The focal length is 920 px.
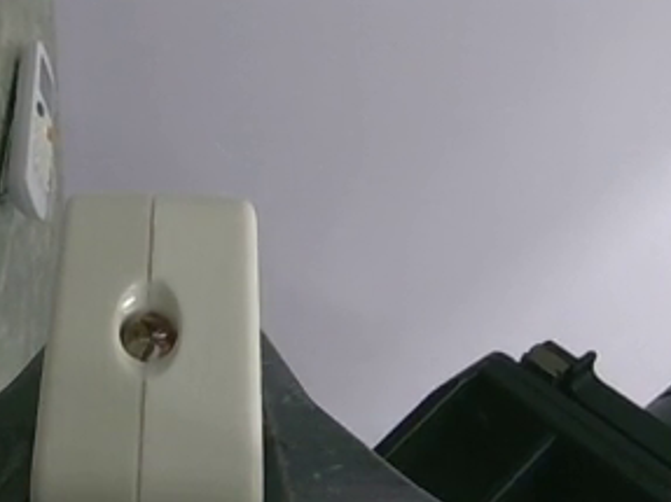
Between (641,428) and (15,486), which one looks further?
(641,428)

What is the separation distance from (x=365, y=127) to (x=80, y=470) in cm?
76.1

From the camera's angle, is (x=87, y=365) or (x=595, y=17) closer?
(x=87, y=365)

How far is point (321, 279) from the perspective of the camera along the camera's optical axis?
83.2 centimetres

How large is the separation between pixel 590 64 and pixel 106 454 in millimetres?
821

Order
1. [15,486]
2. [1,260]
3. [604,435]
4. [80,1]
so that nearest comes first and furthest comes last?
[15,486] < [604,435] < [1,260] < [80,1]

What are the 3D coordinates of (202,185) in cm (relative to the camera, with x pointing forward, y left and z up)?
(81.7, 12.1, 5.9)

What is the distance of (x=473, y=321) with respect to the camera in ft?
2.782

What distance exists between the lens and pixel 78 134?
31.71 inches

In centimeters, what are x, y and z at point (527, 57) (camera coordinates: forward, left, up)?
(83.5, -16.7, 17.2)

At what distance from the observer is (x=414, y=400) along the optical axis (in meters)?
0.848

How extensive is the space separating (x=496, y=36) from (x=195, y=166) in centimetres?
29.2

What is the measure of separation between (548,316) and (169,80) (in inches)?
15.78

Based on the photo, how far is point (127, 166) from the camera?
0.811 meters

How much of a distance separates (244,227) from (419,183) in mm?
748

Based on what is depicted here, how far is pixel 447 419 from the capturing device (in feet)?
0.661

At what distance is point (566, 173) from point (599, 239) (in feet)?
0.216

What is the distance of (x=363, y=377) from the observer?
842 millimetres

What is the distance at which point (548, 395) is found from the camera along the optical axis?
8.05 inches

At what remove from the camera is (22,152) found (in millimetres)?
588

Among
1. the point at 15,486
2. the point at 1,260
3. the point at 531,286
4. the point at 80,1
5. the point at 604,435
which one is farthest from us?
the point at 531,286

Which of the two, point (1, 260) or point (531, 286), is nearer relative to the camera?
point (1, 260)

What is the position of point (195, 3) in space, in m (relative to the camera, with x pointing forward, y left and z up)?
(0.808, 0.126, 0.222)
